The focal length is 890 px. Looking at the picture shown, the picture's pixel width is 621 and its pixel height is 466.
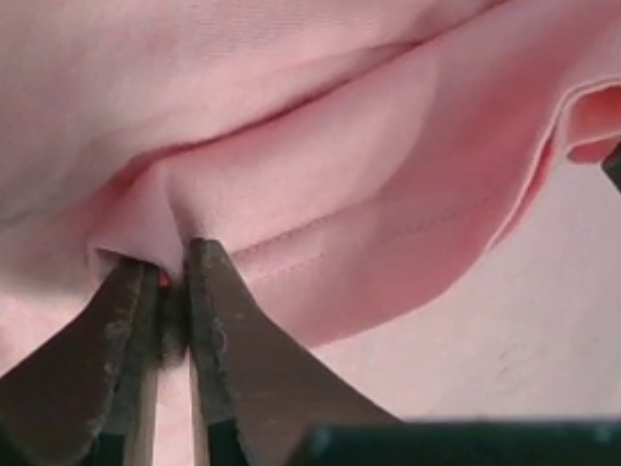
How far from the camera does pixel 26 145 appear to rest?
0.12m

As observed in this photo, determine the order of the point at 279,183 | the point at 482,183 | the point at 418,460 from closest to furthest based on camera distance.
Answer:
1. the point at 418,460
2. the point at 279,183
3. the point at 482,183

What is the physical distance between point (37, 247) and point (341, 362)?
0.431 ft

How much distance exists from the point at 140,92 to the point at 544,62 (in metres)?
0.09

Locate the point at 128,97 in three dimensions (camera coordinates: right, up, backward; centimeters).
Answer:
(-2.8, 2.1, -13.6)

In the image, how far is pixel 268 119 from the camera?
0.17 metres

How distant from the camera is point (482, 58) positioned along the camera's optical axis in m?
0.19

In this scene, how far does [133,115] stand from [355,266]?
73 mm

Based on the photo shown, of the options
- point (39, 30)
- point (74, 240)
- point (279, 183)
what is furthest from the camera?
point (279, 183)

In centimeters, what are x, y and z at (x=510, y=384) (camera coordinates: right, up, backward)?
(7.8, -6.0, -37.6)

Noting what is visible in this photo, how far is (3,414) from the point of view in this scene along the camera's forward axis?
0.08m

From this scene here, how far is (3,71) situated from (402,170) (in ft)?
0.33

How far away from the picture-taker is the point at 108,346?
97mm

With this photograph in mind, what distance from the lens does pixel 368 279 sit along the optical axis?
0.650 ft

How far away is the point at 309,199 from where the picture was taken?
0.18 metres

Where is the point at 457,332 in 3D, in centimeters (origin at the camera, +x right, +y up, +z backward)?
(4.8, -3.2, -30.9)

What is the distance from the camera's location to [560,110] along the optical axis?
0.617ft

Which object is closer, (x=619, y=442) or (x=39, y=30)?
(x=619, y=442)

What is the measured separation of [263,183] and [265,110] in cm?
1.3

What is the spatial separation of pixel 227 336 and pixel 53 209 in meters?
0.05

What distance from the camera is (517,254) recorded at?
303 mm

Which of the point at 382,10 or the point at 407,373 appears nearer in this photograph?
the point at 382,10

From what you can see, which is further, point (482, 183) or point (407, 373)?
point (407, 373)
